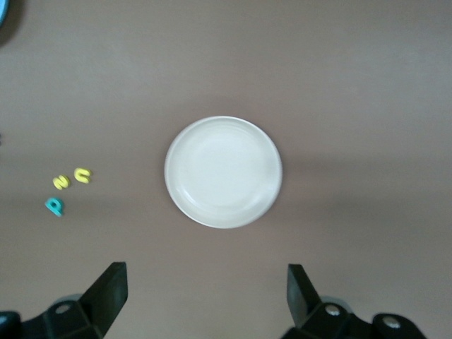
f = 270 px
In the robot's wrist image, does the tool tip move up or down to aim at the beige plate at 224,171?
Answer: Up.
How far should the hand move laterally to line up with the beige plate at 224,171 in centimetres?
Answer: Right 0.8 centimetres.
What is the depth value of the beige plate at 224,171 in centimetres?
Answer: 48.9 centimetres.
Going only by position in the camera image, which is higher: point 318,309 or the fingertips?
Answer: The fingertips.
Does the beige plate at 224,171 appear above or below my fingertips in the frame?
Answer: Above.
